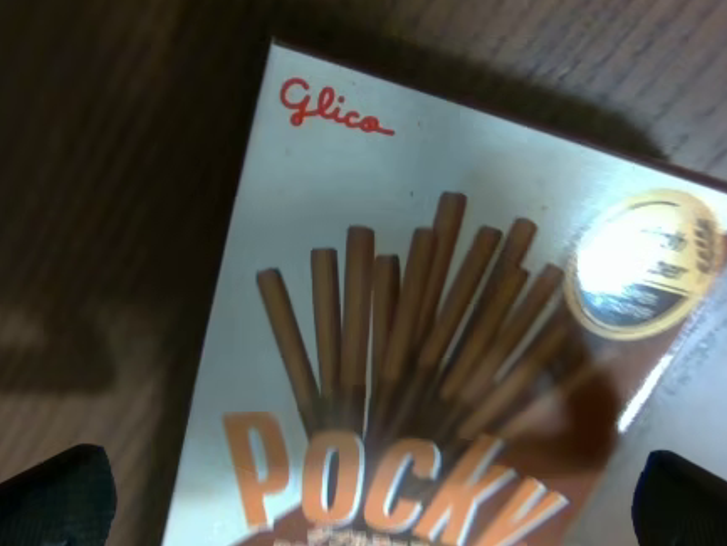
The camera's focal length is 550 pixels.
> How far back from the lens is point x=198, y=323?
About 10.7 cm
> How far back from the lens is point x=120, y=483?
About 12.1 cm
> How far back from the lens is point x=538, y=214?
About 7.8 cm
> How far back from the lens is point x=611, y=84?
About 9.5 cm
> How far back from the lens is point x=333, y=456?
About 9.3 cm
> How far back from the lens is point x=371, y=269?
About 8.0 cm
